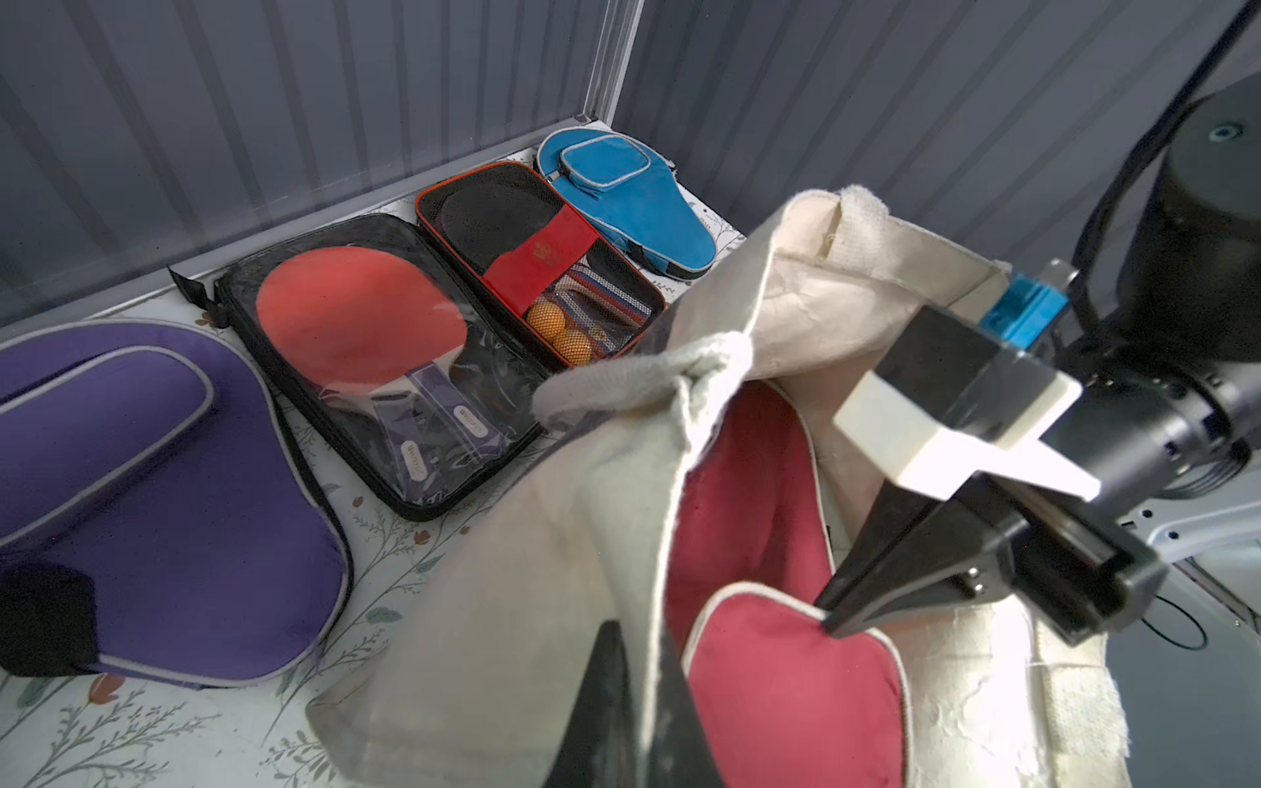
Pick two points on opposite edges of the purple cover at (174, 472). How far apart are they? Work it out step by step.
Real size ~ 23.9 cm
Edges: (174, 324), (174, 681)
Apparent size = 681 - 324 = 357 px
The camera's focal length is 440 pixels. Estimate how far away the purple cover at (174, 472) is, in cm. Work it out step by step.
Distance from the camera = focal length * real size / apparent size = 440 * 23.9 / 357 = 29.5 cm
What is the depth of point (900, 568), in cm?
17.6
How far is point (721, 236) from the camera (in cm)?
68.3
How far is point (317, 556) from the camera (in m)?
0.303
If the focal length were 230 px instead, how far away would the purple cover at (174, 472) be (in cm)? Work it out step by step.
Distance from the camera = focal length * real size / apparent size = 230 * 23.9 / 357 = 15.4 cm
